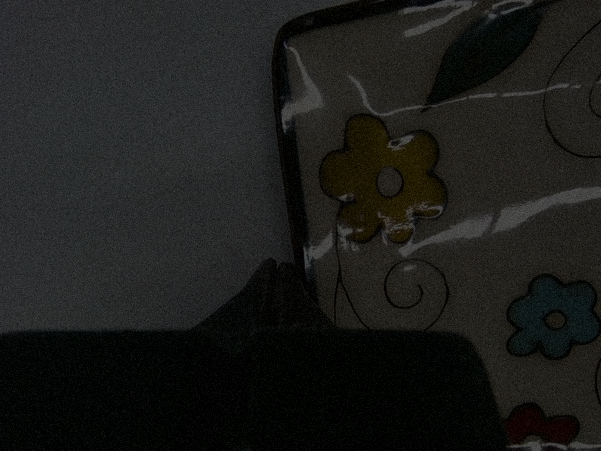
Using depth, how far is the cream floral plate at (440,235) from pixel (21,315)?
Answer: The direct distance between the cream floral plate at (440,235) and pixel (21,315) works out to 19.6 centimetres.
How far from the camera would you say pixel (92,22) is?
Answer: The distance between the lens and pixel (92,22) is 14.5 centimetres.
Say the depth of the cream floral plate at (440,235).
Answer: Seen from the camera, the cream floral plate at (440,235) lies at a depth of 14.1 centimetres.
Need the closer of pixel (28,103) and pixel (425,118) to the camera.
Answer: The nearer to the camera, of pixel (28,103) and pixel (425,118), is pixel (425,118).
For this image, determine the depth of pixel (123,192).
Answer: Seen from the camera, pixel (123,192) lies at a depth of 15.9 centimetres.
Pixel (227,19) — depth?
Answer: From where the picture was taken, pixel (227,19) is about 14.0 centimetres away.
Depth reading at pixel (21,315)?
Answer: Pixel (21,315) is at a depth of 17.8 centimetres.
